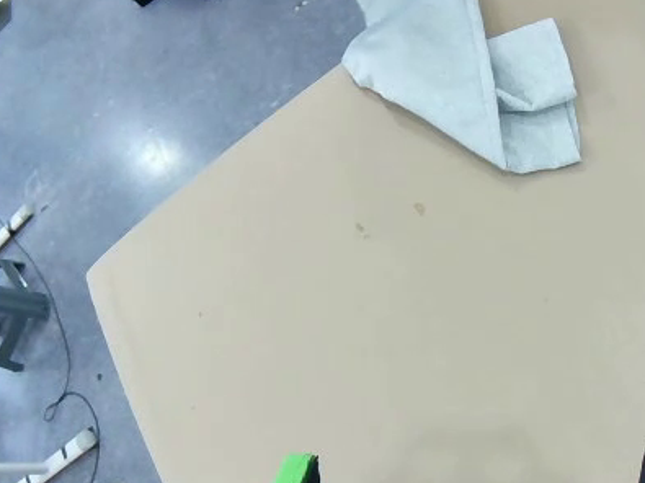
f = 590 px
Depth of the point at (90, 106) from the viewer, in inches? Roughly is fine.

approximately 83 inches

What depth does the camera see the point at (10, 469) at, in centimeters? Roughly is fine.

approximately 168 centimeters

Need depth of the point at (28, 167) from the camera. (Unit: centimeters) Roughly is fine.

approximately 220 centimeters

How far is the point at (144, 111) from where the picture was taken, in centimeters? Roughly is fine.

approximately 196 centimeters

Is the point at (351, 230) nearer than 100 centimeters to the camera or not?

yes

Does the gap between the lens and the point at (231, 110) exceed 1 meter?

yes

